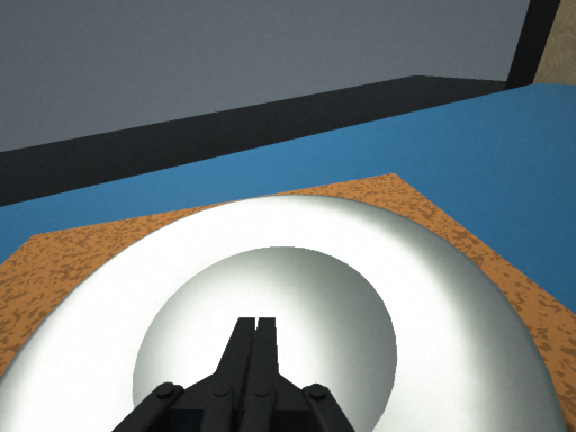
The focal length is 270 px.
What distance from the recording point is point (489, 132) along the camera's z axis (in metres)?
0.381

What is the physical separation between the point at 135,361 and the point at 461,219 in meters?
0.243

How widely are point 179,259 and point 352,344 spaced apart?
0.430 feet

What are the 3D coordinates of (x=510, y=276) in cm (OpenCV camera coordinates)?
(13.5, 3.7, 16.6)

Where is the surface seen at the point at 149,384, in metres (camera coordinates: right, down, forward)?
(-0.066, 0.080, 0.130)

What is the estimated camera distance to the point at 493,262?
0.177 metres

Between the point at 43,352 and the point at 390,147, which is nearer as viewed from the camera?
the point at 43,352

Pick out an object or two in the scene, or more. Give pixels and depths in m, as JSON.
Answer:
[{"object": "plate", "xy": [330, 304], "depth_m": 0.158}]

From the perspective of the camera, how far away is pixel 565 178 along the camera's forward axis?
25.7cm

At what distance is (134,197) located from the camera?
32.2cm

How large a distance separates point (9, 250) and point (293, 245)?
0.266 m

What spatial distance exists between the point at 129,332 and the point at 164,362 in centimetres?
3.1

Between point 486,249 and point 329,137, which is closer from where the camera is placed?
point 486,249

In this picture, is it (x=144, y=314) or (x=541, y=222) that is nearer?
(x=144, y=314)

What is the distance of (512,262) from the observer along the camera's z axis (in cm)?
17.7

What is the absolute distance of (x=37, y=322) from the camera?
0.573 ft

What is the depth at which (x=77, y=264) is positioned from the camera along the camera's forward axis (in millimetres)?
221

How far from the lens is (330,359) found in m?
0.131
